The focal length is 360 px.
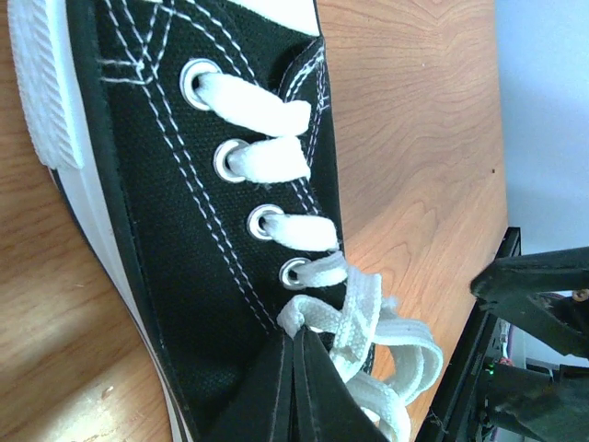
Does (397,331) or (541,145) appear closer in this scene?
(397,331)

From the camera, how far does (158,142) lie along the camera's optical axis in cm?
7.0

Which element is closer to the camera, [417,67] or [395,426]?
[395,426]

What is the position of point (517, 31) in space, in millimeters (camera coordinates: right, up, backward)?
(308, 260, -483)

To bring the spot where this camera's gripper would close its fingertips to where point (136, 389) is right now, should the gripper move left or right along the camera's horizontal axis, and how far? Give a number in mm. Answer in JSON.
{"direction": "left", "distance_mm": 45}

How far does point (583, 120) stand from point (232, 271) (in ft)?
1.930

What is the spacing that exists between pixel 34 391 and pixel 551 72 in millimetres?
620

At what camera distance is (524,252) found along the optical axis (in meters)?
0.619

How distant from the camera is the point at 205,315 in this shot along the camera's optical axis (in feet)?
0.272

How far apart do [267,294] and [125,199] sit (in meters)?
0.041

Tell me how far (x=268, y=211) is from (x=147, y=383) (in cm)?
6.5

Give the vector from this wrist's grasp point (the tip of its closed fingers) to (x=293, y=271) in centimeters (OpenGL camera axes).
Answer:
(0.0, 2.2, 0.2)

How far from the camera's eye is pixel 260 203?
0.084 m

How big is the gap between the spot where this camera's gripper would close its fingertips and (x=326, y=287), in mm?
19

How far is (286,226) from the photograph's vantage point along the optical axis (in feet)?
0.281

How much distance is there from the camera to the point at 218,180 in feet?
0.258

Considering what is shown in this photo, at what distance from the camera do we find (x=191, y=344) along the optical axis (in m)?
0.082

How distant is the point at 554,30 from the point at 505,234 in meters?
0.286

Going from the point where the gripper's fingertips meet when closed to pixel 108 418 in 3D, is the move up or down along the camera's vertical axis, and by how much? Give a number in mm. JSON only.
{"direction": "down", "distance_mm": 18}

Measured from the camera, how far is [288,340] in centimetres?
8.5

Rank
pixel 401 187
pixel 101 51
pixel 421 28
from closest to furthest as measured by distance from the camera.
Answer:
pixel 101 51, pixel 401 187, pixel 421 28

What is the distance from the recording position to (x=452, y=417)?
32.3 centimetres

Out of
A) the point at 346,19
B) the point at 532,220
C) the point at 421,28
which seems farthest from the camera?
the point at 532,220

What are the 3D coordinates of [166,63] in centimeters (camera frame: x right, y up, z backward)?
(-2.3, 3.0, -6.7)

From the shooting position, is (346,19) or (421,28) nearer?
(346,19)

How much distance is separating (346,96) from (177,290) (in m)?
0.143

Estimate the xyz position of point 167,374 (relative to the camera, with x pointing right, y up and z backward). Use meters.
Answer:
(-0.028, -0.035, -0.082)
